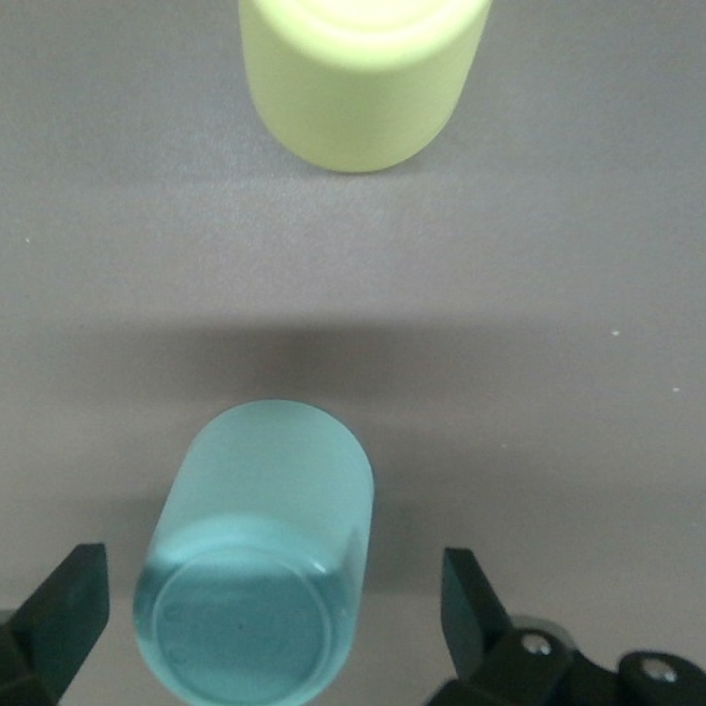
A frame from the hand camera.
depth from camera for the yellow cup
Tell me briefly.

Close to 12.8cm.

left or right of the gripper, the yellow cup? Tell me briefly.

Right, no doubt.

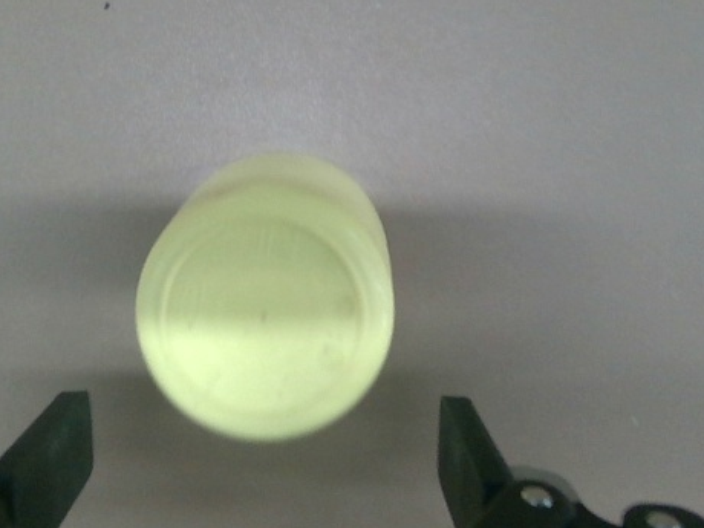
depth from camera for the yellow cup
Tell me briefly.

Close to 12.4cm.

